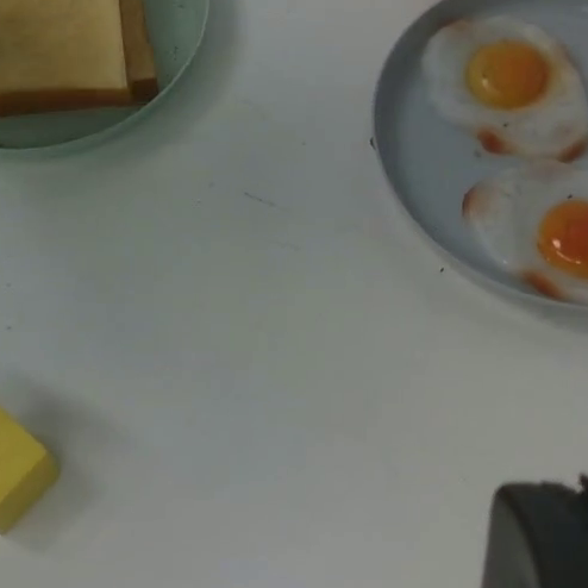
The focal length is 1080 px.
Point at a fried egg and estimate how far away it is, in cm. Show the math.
Pixel: (499, 72)
Edge pixels: (423, 76), (586, 94)
Size in the image = √((586 − 423)² + (94 − 76)²) = 164 px
Real size ≈ 7.6 cm
Distance = focal length × real size ÷ size in the image = 1080 × 7.6 ÷ 164 = 50.0 cm
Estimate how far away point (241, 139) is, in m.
0.528
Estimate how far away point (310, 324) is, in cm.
48.5
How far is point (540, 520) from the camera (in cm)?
9.9
